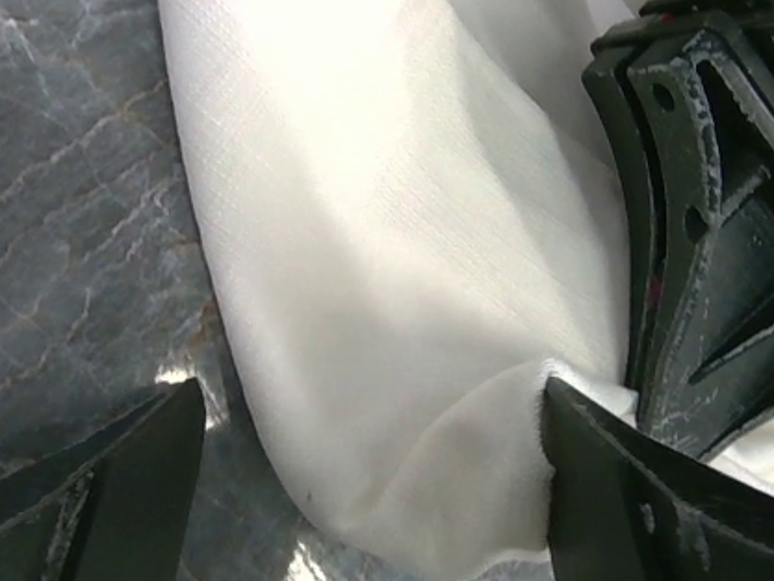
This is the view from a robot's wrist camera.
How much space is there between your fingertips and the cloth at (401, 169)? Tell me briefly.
Straight-line range from the fingertips to the cloth: 6.4 cm.

